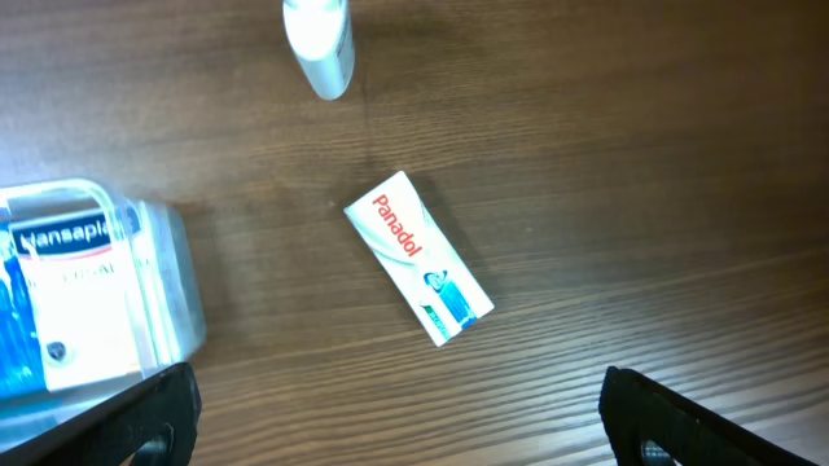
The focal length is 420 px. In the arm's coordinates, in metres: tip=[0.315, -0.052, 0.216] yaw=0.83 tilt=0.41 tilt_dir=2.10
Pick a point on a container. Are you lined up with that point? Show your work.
Container: pixel (101, 319)
Where the gripper would land: (372, 267)
Error right in the picture: about -0.170 m
Error up in the picture: about -0.027 m
Picture right, in the arm's axes = (cos(yaw), sin(yaw)) = (cos(0.83), sin(0.83)) = (0.675, 0.738)
Picture up, in the arm's axes = (-sin(yaw), cos(yaw)) = (-0.738, 0.675)
Move = error right * picture right + error up * picture up = -0.170 * (0.675, 0.738) + (-0.027) * (-0.738, 0.675) = (-0.095, -0.144) m
Goal = tip + move = (0.315, -0.052) + (-0.095, -0.144) = (0.220, -0.196) m
Length of the move = sqrt((-0.095)^2 + (-0.144)^2) = 0.173 m
Lined up (within 0.02 m)? 0.173 >= 0.02, so no
